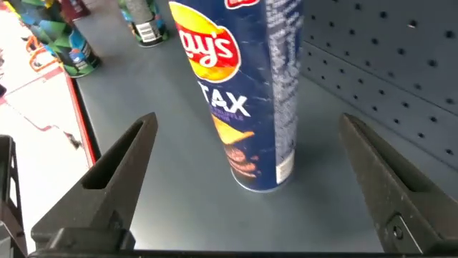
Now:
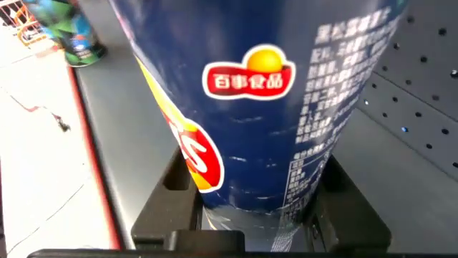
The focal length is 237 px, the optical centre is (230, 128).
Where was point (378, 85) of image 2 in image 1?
[328, 61]
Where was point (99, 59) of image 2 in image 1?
[94, 68]
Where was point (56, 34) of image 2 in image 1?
[54, 50]
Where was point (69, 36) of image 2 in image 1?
[66, 50]
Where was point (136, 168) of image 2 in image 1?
hidden
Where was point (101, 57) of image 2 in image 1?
[96, 67]
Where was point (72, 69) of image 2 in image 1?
[72, 79]
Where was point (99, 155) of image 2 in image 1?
[96, 147]
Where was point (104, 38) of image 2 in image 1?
[98, 50]
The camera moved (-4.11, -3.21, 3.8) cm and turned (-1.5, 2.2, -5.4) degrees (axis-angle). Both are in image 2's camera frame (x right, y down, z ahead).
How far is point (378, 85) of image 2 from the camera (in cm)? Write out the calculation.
In image 1: (328, 61)
Lens distortion: small
Without the rotation = (328, 61) rotated by (1.5, -2.2, 5.4) degrees = (324, 64)
Parallax in x = 324 - 378 = -54 px
Pixels from centre = 324 - 230 = 94 px
Depth = (focal length * move right - pixels from centre * move ahead) / parallax = (237 * (-4.11) - 94 * 3.8) / (-54) = (-974.07 - 357.2) / (-54) = -1331.27 / (-54) = 24.7 cm
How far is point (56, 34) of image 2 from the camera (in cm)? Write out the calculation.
In image 1: (54, 50)
Lens distortion: small
Without the rotation = (54, 50) rotated by (1.5, -2.2, 5.4) degrees = (46, 23)
Parallax in y = 23 - 34 = -11 px
Pixels from centre = 23 - 128 = -105 px
Depth = (focal length * move down - pixels from centre * move ahead) / parallax = (237 * (-3.21) - (-105) * 3.8) / (-11) = (-760.77 - (-399)) / (-11) = -361.77 / (-11) = 32.9 cm
